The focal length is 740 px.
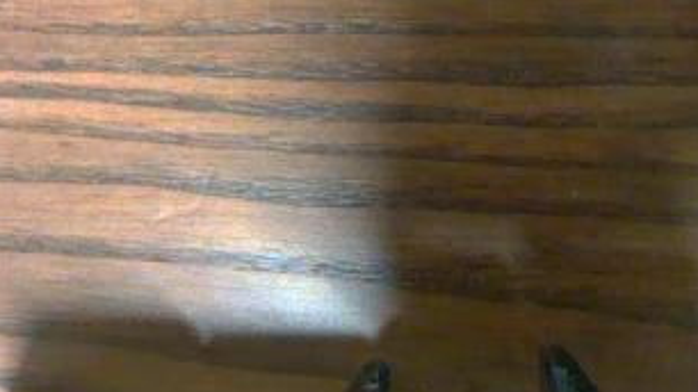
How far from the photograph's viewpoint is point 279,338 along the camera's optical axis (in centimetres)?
12.8

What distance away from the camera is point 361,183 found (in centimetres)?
12.0

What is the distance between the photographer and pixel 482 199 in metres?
0.117

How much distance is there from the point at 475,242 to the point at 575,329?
2.1 centimetres

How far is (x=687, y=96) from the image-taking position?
0.351 ft

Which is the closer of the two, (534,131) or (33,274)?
(534,131)

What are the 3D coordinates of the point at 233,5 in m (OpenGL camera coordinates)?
(-0.018, 0.031, -0.120)

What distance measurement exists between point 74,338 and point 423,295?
0.061 m

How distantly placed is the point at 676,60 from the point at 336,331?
0.070m

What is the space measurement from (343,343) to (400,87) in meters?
0.043

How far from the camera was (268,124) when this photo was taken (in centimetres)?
12.2

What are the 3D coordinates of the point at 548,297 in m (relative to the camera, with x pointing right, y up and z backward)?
(0.032, -0.016, -0.117)

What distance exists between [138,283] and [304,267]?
29 millimetres

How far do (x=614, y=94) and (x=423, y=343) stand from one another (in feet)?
0.166

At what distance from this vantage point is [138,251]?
13.1cm

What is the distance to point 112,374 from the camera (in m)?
0.135

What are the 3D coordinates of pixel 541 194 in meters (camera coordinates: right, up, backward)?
(0.031, 0.000, -0.114)

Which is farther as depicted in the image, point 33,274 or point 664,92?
point 33,274

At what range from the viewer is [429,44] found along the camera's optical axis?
11.4cm

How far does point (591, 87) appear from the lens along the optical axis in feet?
0.361
